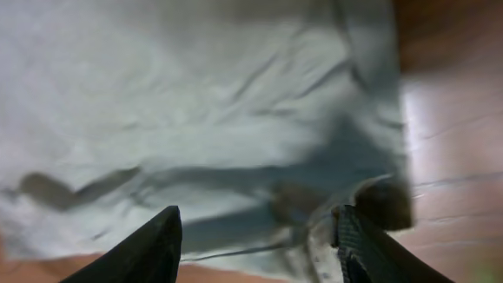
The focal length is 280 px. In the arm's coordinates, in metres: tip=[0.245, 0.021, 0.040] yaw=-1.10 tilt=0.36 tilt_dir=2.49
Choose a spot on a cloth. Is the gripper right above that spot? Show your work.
Cloth: at (187, 88)
Where the gripper would land: (294, 141)
Error right in the picture: about -0.057 m
Error up in the picture: about 0.019 m
Picture right, in the arm's axes = (cos(yaw), sin(yaw)) = (cos(-1.10), sin(-1.10)) = (0.454, -0.891)
Picture up, in the arm's axes = (-sin(yaw), cos(yaw)) = (0.891, 0.454)
Move = error right * picture right + error up * picture up = -0.057 * (0.454, -0.891) + 0.019 * (0.891, 0.454) = (-0.009, 0.059) m
Goal = tip + move = (0.245, 0.021) + (-0.009, 0.059) = (0.236, 0.080) m
Distance to move = sqrt((-0.009)^2 + 0.059^2) = 0.060 m
Lined up (within 0.02 m)? 0.060 >= 0.02, so no
